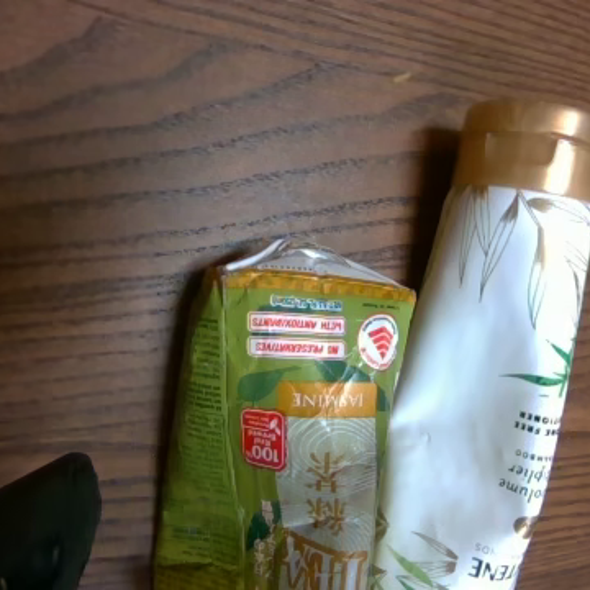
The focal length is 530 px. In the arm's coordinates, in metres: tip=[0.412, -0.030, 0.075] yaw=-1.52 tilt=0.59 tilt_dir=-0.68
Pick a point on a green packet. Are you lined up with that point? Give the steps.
Green packet: pixel (304, 318)
Going straight down, the gripper lands at: (300, 429)
Error right in the picture ~ 0.000 m
Error up in the picture ~ 0.027 m
Picture right, in the arm's axes = (cos(yaw), sin(yaw)) = (cos(-1.52), sin(-1.52)) = (0.051, -0.999)
Picture up, in the arm's axes = (-sin(yaw), cos(yaw)) = (0.999, 0.051)
Move = error right * picture right + error up * picture up = 0.000 * (0.051, -0.999) + 0.027 * (0.999, 0.051) = (0.027, 0.001) m
Target = tip + move = (0.412, -0.030) + (0.027, 0.001) = (0.439, -0.029) m
Length of the move = sqrt(0.027**2 + 0.001**2) = 0.027 m
Lined up (within 0.02 m)? 0.027 >= 0.02, so no
